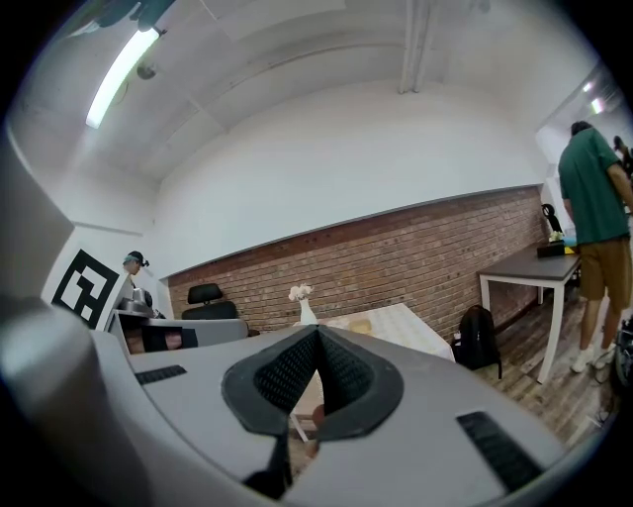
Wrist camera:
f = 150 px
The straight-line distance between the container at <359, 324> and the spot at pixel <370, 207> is 82.1 centimetres.
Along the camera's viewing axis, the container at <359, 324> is 75.7 centimetres out.
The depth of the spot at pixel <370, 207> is 107.5 centimetres.
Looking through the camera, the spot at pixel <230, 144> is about 140.4 centimetres away.
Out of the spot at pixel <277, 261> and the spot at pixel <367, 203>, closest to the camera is the spot at pixel <367, 203>.
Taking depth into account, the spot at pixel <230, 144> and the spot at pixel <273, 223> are 126.2 centimetres apart.
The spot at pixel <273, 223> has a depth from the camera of 122.1 centimetres.
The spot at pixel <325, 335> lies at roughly 9.4 centimetres from the camera.
